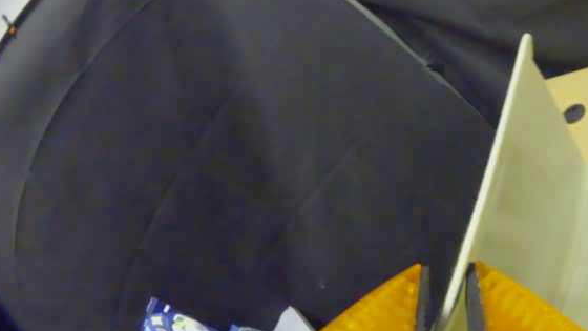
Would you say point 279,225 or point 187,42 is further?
point 279,225

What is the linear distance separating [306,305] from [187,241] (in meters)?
0.415

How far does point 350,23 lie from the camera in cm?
84.4

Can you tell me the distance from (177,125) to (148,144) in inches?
4.07

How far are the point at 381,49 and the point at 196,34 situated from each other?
1.667 feet

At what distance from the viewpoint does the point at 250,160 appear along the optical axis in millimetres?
905

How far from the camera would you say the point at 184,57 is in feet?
2.747

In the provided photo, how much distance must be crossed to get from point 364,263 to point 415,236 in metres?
0.179

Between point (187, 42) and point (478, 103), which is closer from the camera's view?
point (187, 42)

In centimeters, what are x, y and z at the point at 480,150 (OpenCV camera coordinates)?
(55.9, -4.7, 93.0)

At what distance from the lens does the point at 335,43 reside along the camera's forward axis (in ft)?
2.801

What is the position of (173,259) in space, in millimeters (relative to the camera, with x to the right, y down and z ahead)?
(-374, 299, 929)

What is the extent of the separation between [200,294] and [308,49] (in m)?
0.852

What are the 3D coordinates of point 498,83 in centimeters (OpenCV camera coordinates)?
(57.0, -27.2, 83.0)

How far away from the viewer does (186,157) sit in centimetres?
88.7

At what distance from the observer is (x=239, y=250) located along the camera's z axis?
950mm

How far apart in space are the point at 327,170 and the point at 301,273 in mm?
361

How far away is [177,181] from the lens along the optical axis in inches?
35.25

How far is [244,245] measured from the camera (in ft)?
3.108

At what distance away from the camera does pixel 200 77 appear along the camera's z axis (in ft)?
2.797
